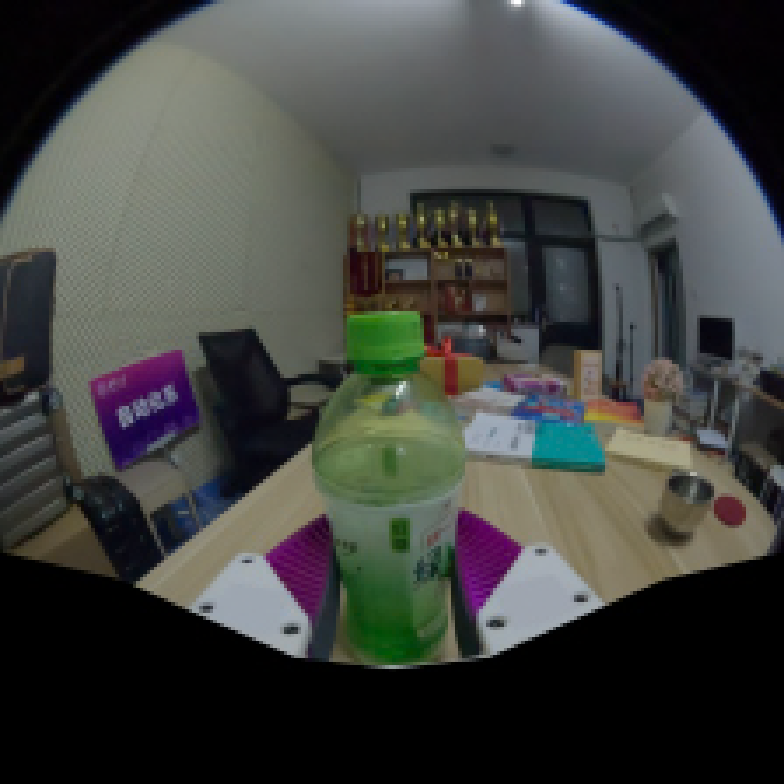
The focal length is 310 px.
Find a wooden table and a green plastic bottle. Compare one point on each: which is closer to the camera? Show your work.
Wooden table: at (561, 533), depth ≈ 26.3 cm
Green plastic bottle: at (386, 491), depth ≈ 9.1 cm
Compare the depths: 9.1 < 26.3
Answer: green plastic bottle
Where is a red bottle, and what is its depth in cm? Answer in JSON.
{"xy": [449, 369], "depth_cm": 84.1}
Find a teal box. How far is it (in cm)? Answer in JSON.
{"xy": [568, 446], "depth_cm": 45.3}
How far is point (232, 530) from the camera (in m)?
0.279
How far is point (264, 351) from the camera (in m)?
1.578
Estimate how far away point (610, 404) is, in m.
0.665
